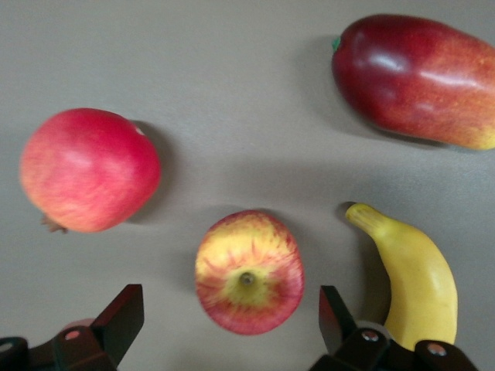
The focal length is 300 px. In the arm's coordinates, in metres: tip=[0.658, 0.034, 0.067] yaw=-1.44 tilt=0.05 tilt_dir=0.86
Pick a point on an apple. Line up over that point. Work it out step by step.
Apple: pixel (247, 270)
Going straight down, the gripper lands at: (232, 296)
Error right in the picture ~ 0.009 m
Error up in the picture ~ 0.014 m
Picture right, in the arm's axes = (cos(yaw), sin(yaw)) = (cos(-1.44), sin(-1.44)) = (0.130, -0.991)
Picture up, in the arm's axes = (-sin(yaw), cos(yaw)) = (0.991, 0.130)
Move = error right * picture right + error up * picture up = 0.009 * (0.130, -0.991) + 0.014 * (0.991, 0.130) = (0.015, -0.007) m
Goal = tip + move = (0.658, 0.034) + (0.015, -0.007) = (0.673, 0.027) m
Length of the move = sqrt(0.015**2 + (-0.007)**2) = 0.017 m
Already lined up (within 0.02 m)? 0.017 < 0.02, so yes
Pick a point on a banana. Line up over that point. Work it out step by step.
Banana: pixel (418, 281)
Going straight down, the gripper lands at: (232, 296)
Error right in the picture ~ 0.120 m
Error up in the picture ~ -0.005 m (measured parallel to the ground, though from here the point appears above the landing spot)
Picture right, in the arm's axes = (cos(yaw), sin(yaw)) = (cos(-1.44), sin(-1.44)) = (0.130, -0.991)
Picture up, in the arm's axes = (-sin(yaw), cos(yaw)) = (0.991, 0.130)
Move = error right * picture right + error up * picture up = 0.120 * (0.130, -0.991) + (-0.005) * (0.991, 0.130) = (0.011, -0.120) m
Goal = tip + move = (0.658, 0.034) + (0.011, -0.120) = (0.669, -0.086) m
Length of the move = sqrt(0.011**2 + (-0.120)**2) = 0.121 m
Already lined up (within 0.02 m)? 0.121 >= 0.02, so no
